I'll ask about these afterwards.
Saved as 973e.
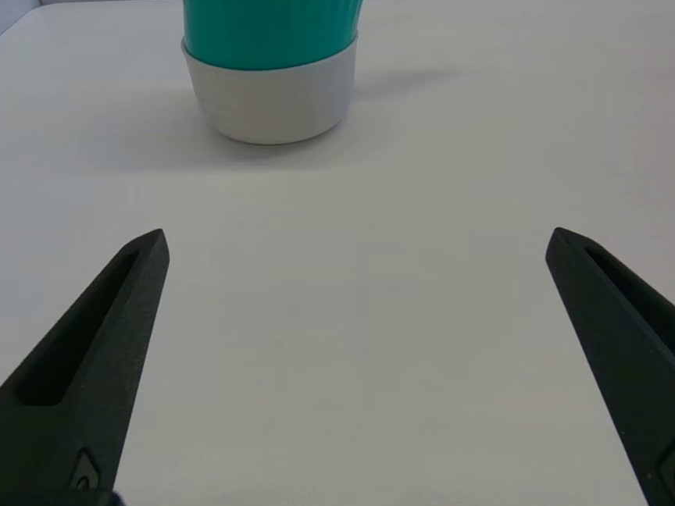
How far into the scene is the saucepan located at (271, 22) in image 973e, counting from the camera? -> About 277 mm
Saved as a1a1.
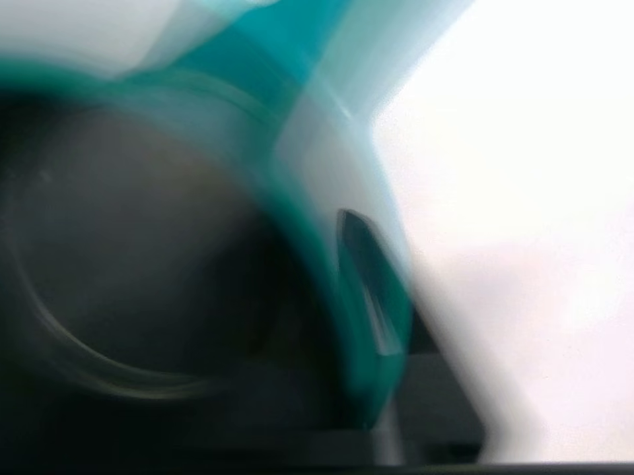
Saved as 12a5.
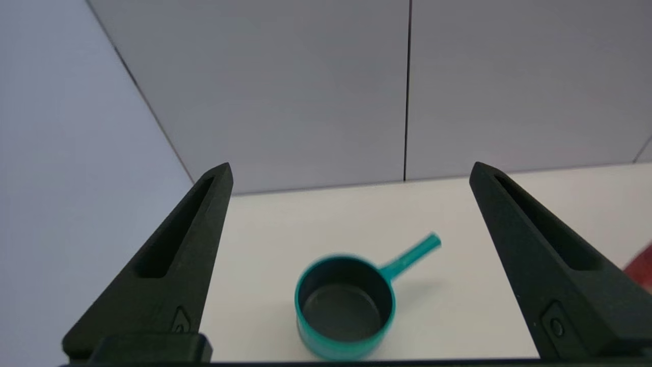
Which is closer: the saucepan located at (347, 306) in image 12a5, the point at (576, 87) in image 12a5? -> The saucepan located at (347, 306) in image 12a5
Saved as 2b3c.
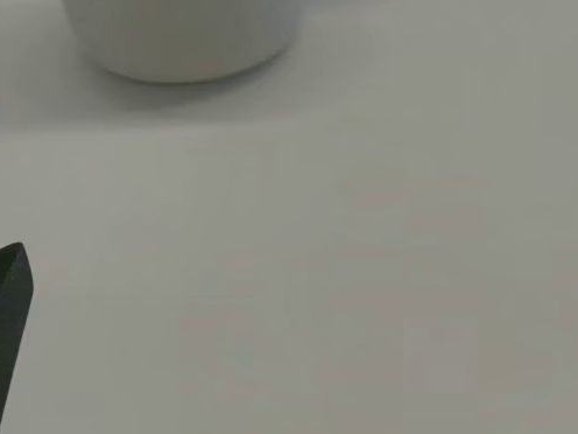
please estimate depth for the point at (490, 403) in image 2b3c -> About 214 mm
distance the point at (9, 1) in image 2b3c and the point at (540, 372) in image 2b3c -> About 331 mm
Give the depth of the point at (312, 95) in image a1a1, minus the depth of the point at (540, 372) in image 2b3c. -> -122 mm
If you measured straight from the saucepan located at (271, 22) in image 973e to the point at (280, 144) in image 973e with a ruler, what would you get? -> About 83 mm
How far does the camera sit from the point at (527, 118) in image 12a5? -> About 535 mm
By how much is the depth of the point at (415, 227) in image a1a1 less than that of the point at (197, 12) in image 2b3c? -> 148 mm
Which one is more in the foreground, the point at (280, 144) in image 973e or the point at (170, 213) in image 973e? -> The point at (170, 213) in image 973e
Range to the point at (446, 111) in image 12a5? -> About 534 mm
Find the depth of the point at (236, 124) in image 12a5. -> About 569 mm
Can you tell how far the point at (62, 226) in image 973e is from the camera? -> About 286 mm
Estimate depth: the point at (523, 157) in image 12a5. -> About 590 mm
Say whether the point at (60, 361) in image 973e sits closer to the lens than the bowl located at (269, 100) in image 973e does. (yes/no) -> Yes
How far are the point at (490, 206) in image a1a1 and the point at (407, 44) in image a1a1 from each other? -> About 64 mm
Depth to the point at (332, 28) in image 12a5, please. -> About 450 mm
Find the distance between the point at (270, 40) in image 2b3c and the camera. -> About 331 mm
